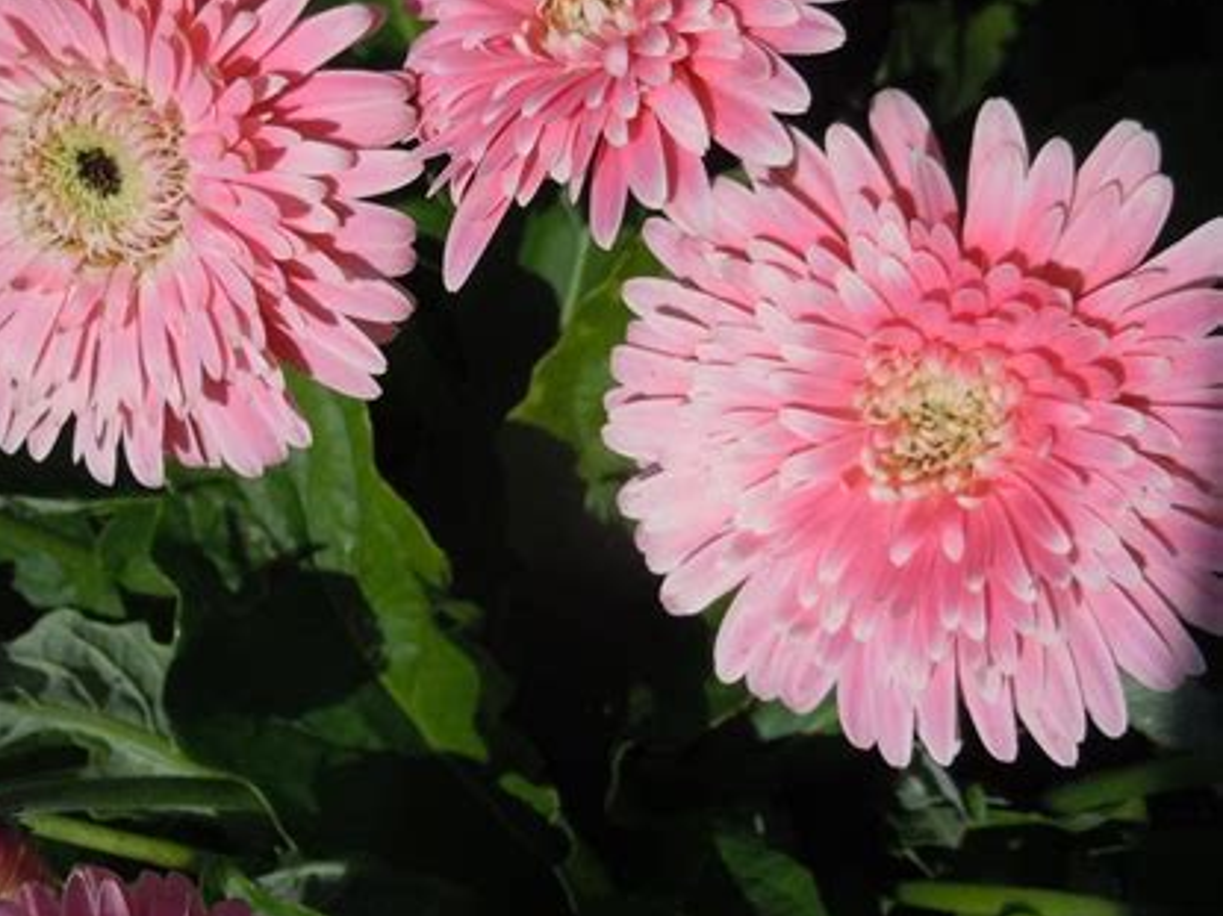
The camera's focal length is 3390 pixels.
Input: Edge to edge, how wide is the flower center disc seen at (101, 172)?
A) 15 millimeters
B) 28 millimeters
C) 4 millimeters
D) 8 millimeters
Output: B
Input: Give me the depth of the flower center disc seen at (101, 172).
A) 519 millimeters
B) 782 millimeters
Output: A
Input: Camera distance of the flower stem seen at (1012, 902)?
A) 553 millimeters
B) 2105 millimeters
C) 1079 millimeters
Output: A
